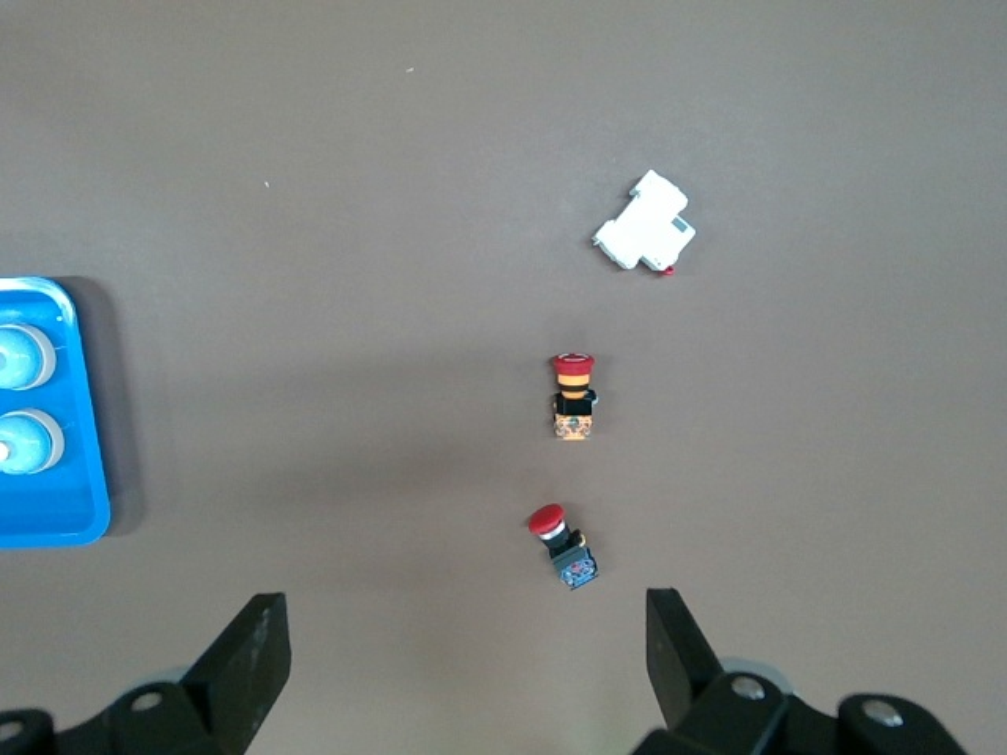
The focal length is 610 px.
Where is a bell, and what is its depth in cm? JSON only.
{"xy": [19, 359], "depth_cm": 56.1}
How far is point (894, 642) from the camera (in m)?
0.621
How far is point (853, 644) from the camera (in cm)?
62.3
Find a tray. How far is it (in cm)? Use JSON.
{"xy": [63, 527], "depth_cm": 60.5}
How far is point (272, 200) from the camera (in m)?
0.564
